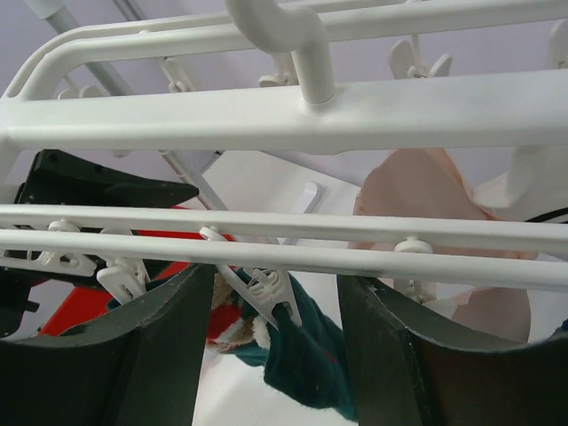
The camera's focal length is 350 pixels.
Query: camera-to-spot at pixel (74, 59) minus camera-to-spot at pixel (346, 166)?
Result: -441 mm
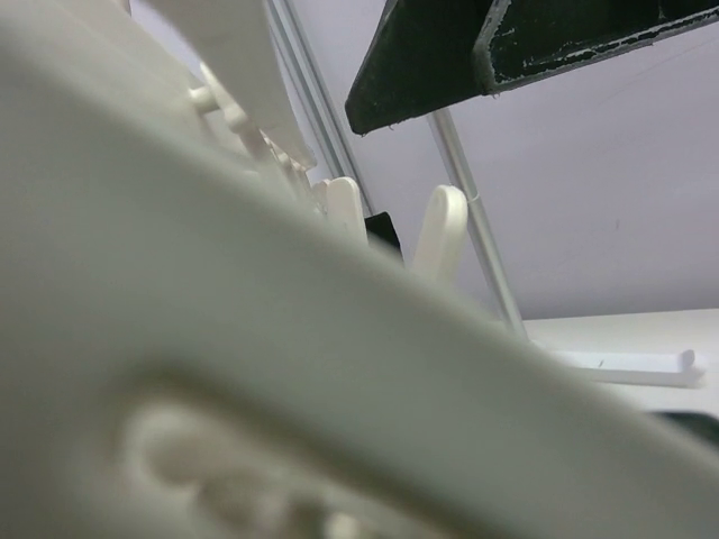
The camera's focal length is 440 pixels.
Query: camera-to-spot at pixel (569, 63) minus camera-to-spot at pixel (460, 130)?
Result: -464 mm
